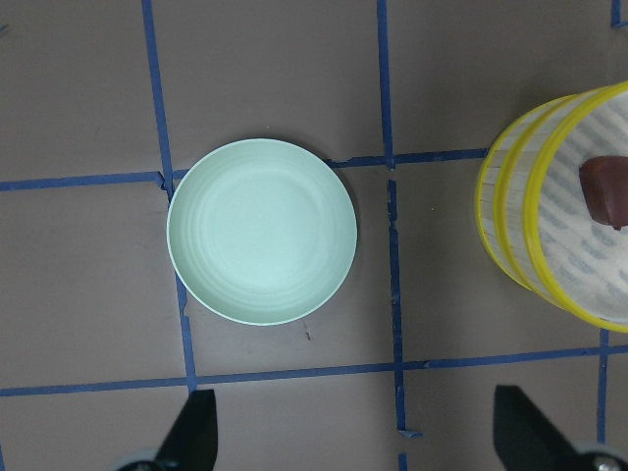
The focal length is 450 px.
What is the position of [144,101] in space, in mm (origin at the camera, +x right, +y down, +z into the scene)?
(-184, -145, 486)

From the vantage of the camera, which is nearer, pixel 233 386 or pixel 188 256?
pixel 188 256

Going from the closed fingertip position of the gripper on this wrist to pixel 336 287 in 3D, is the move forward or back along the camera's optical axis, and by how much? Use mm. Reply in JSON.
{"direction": "forward", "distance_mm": 336}

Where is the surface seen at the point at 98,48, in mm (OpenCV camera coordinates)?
(-229, -198, 477)

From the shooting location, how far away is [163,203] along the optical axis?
19.79 inches

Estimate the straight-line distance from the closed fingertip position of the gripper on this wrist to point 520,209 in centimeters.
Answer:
30.3

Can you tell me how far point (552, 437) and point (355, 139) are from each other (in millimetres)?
410

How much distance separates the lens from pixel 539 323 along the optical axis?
529mm

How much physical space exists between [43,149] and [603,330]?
66.4 cm

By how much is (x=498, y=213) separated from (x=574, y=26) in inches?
8.87

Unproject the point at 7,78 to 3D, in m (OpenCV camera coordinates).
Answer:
(-0.328, -0.168, 0.479)

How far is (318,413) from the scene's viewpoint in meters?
0.54

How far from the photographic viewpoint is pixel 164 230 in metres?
0.51

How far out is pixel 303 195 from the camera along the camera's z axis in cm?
49.6

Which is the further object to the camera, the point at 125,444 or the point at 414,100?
the point at 125,444

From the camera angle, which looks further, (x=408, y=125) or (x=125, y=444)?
(x=125, y=444)

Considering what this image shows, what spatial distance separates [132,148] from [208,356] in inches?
9.80

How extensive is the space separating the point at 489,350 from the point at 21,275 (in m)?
0.54

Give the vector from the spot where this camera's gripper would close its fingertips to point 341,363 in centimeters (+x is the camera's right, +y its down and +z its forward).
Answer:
(1.7, 9.0, 37.2)

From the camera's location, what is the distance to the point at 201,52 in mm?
479

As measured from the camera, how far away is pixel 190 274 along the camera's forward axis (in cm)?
49.2

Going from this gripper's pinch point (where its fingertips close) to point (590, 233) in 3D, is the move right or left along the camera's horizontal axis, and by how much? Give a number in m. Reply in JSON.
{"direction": "right", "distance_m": 0.241}

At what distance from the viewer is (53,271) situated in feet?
1.68

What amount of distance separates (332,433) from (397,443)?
81mm

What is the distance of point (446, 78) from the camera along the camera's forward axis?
486 mm
